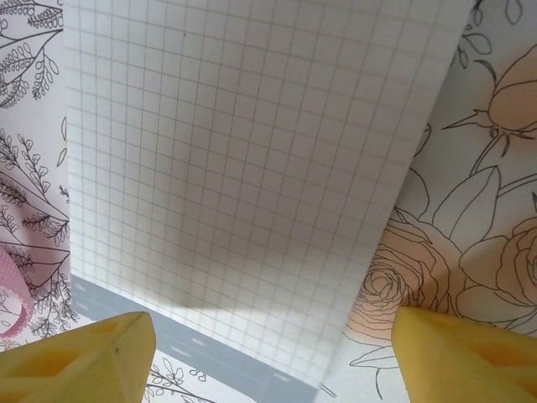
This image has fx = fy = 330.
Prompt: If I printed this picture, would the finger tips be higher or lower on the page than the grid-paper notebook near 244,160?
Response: lower

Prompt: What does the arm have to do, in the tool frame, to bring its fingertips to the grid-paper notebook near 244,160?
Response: left by 8 mm, then up by 43 mm, then forward by 19 mm

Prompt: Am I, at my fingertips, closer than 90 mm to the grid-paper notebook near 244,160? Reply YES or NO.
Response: YES

